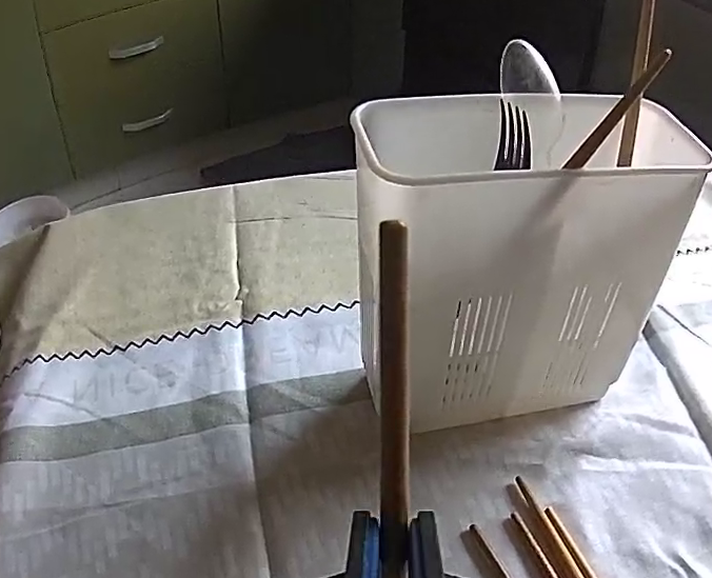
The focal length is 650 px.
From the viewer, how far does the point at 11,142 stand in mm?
1501

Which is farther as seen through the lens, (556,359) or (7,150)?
(7,150)

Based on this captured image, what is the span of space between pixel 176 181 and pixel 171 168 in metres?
0.057

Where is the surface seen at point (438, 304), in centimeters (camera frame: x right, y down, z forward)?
(3.3, 0.6, 26.0)

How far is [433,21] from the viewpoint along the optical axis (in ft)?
4.873

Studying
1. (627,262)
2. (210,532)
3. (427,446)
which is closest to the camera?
(627,262)

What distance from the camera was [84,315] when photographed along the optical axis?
0.394 meters

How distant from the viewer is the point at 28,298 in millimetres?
409

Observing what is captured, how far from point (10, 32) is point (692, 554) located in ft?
5.386

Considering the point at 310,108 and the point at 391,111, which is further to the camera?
the point at 310,108

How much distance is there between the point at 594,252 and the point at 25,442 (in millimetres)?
302

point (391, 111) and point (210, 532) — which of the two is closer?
point (391, 111)

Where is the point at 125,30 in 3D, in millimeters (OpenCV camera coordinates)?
(-586, -675, 1498)

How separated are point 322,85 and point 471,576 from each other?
1841mm

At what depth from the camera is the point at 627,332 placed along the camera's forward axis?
29.7 centimetres

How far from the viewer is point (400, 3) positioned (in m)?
1.574

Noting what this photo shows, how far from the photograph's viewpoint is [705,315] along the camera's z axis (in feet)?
1.290

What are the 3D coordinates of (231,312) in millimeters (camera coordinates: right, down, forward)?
(-77, 13, 394)

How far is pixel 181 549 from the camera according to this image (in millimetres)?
277

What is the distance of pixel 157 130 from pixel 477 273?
5.468ft

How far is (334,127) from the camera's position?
1.984 metres

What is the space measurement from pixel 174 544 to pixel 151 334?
143 mm

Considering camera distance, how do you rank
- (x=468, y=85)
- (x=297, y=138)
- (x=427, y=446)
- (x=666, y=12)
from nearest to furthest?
1. (x=427, y=446)
2. (x=666, y=12)
3. (x=468, y=85)
4. (x=297, y=138)
